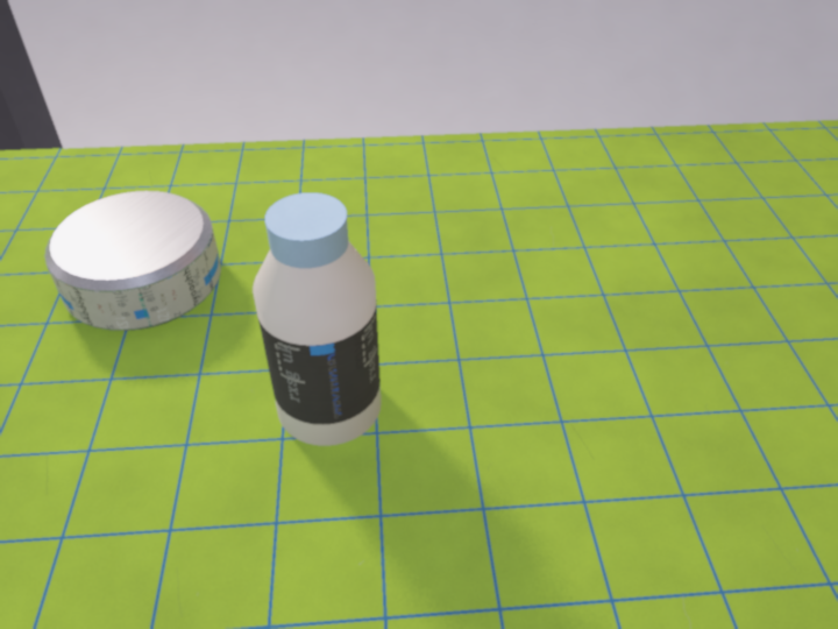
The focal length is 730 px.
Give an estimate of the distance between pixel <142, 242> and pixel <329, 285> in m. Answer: 0.153
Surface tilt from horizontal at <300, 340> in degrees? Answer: 89
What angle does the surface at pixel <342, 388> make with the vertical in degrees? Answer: 0
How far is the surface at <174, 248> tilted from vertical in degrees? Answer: 90
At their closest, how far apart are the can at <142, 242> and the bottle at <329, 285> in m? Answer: 0.074
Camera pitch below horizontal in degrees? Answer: 43
